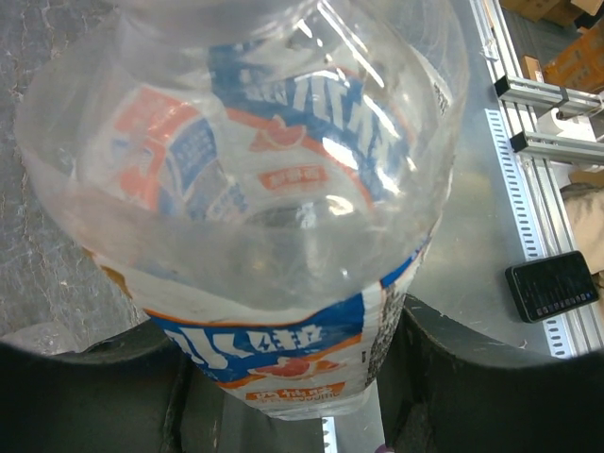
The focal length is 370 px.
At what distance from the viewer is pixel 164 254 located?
0.044 meters

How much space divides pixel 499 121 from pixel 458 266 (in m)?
0.299

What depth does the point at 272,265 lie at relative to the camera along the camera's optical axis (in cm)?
4.6

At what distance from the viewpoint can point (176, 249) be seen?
0.146 feet

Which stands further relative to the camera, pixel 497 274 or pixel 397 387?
pixel 497 274

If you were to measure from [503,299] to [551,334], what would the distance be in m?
0.092

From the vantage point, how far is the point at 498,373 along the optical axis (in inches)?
1.91

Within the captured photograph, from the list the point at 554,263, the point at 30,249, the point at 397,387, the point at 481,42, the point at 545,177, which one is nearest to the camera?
the point at 397,387

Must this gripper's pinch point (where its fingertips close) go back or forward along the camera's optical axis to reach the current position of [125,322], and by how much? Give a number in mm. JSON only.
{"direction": "forward", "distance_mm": 197}

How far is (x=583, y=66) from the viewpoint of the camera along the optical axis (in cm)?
196.4

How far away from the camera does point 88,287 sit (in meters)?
0.344

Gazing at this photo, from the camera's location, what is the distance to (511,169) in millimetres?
606

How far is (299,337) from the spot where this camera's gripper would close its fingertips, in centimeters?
10.1

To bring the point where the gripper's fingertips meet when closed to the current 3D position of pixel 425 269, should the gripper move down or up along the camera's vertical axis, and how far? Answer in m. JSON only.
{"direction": "down", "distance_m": 0.035}

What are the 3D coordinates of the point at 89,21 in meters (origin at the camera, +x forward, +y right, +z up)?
(0.429, -0.256, 0.242)

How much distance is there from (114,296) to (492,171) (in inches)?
21.99

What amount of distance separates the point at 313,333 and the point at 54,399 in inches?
1.27

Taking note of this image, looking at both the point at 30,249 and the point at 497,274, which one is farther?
the point at 497,274

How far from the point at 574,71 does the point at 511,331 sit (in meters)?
2.152

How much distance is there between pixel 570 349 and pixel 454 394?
60.0 centimetres

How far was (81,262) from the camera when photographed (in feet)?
1.142

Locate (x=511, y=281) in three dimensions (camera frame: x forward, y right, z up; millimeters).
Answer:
(521, 289, -77)

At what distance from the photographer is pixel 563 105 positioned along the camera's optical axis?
0.686 metres

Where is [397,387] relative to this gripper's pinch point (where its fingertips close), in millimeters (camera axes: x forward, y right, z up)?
(-50, 26, -24)

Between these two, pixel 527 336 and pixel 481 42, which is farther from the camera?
pixel 481 42

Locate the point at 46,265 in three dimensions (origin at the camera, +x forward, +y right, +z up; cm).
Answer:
(33.8, -24.1, -3.5)

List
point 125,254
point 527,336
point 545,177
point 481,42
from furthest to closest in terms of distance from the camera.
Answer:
point 481,42
point 545,177
point 527,336
point 125,254
